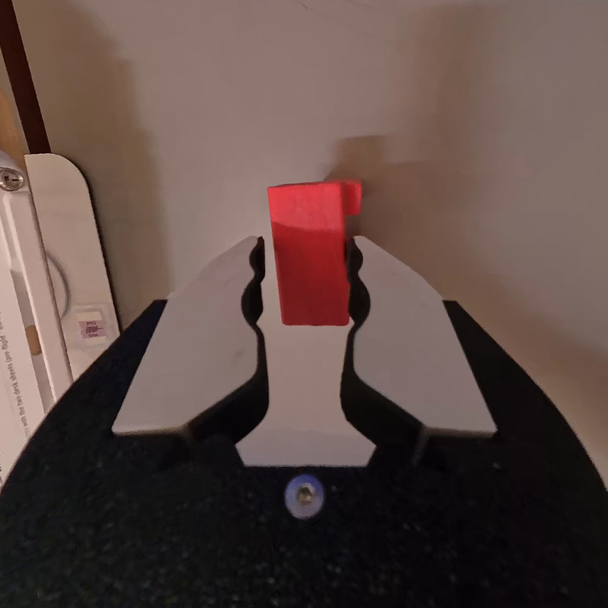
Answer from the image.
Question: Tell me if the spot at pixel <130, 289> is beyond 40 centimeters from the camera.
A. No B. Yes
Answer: A

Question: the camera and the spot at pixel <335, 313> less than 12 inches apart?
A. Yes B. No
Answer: A

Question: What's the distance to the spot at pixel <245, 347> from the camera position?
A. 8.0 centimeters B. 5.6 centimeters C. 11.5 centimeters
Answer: A

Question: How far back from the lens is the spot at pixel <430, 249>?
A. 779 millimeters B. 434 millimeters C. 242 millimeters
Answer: C

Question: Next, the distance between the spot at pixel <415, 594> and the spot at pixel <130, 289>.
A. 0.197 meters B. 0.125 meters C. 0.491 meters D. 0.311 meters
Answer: D

